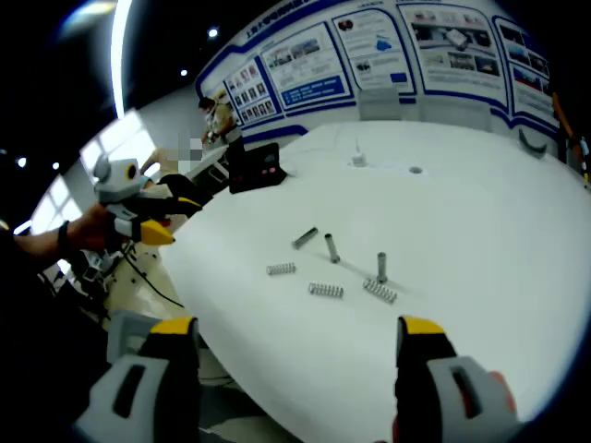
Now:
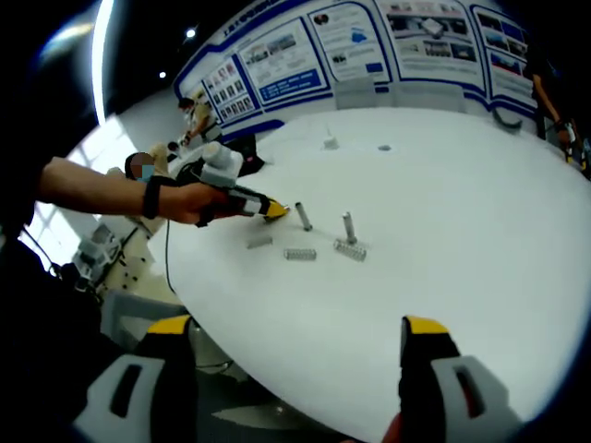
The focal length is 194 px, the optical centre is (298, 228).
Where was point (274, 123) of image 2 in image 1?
[296, 128]
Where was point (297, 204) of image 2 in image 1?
[327, 235]
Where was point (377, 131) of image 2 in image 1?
[406, 149]
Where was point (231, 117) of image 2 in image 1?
[252, 120]
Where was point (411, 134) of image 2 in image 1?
[441, 155]
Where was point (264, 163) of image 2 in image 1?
[287, 175]
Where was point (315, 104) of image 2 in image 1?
[338, 112]
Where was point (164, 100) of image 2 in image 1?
[187, 97]
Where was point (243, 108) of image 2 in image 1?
[264, 111]
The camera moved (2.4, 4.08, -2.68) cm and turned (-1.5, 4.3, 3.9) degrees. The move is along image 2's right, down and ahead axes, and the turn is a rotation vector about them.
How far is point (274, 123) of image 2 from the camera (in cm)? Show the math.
Same point in image 1: (296, 128)
Lens distortion: too large to triangulate
Estimated depth: about 266.5 cm
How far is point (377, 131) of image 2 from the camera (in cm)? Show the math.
Same point in image 1: (406, 149)
Lens distortion: too large to triangulate
Estimated depth: about 58.8 cm
